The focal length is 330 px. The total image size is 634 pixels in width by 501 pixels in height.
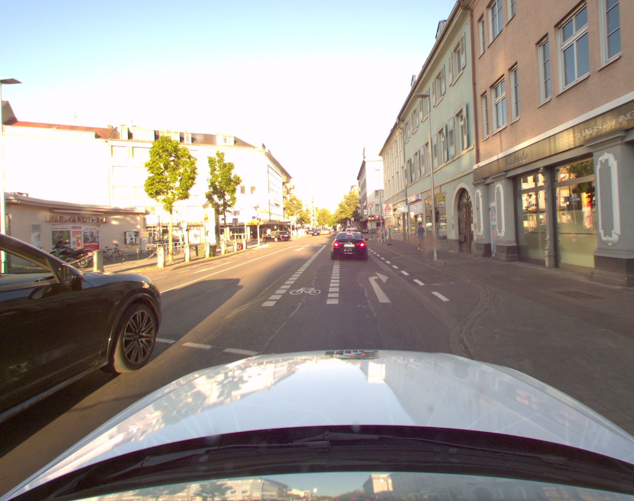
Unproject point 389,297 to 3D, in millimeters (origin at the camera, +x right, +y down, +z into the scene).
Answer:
(1636, 1035, 7343)

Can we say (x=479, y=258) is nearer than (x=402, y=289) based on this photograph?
No

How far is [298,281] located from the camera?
33.7ft

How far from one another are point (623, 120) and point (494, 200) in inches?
255

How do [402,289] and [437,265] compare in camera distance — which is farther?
[437,265]

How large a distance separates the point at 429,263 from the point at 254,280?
6.75 metres

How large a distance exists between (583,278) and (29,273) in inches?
377

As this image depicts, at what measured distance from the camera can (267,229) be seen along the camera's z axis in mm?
64847

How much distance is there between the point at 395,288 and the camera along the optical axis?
8.52 meters

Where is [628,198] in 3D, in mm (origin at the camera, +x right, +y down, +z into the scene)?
(6608, -1073, 6342)

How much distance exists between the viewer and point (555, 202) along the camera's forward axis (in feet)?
36.4

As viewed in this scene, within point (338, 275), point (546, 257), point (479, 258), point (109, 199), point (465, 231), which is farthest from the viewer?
point (109, 199)

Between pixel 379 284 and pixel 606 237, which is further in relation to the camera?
pixel 379 284

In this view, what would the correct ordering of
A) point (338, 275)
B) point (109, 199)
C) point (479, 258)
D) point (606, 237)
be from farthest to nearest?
point (109, 199) > point (479, 258) > point (338, 275) > point (606, 237)

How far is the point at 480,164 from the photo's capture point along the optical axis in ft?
42.3

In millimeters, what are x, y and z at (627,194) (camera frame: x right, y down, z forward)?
(6612, -1165, 6358)

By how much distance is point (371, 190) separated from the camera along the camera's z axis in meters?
70.7

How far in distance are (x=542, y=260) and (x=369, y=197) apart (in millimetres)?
62289

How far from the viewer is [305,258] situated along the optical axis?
19019 mm

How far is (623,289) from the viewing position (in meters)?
5.91

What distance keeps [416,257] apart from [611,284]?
9.08 meters

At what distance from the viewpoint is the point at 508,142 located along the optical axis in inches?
425

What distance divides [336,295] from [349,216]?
6816 cm
